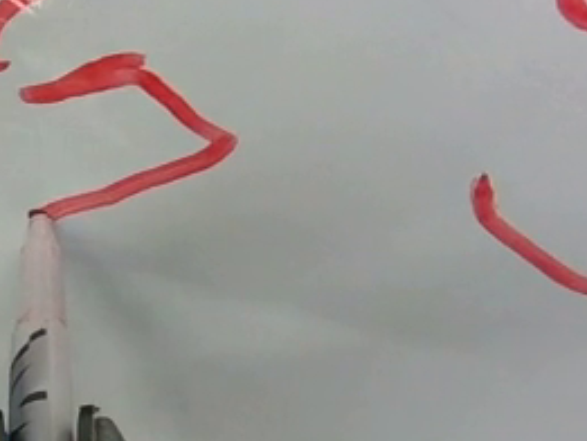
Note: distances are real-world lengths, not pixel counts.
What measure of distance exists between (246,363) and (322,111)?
5.3 cm

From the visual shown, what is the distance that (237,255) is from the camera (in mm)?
176

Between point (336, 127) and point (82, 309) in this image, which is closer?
point (336, 127)

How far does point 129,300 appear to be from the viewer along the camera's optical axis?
7.26 inches

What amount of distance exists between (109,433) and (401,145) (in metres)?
0.065

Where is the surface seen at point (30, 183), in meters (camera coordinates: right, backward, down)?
(-0.048, -0.174, -0.007)

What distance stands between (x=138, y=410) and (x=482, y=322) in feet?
0.229

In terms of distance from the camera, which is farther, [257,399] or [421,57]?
[257,399]

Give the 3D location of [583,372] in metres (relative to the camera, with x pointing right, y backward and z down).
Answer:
(0.048, -0.178, 0.026)

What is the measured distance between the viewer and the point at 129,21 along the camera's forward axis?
0.156 m

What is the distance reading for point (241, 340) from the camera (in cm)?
18.5

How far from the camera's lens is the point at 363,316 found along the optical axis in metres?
0.178

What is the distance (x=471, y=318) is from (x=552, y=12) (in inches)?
2.06

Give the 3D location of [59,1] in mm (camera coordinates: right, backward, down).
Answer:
(-38, -156, -35)

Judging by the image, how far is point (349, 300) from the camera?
0.177 metres

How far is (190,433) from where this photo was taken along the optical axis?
0.651 feet

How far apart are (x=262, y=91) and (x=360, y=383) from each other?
0.060m

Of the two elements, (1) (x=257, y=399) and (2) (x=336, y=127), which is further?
(1) (x=257, y=399)

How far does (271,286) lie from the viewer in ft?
0.584

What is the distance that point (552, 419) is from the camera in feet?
0.601

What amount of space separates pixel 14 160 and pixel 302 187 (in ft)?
0.169
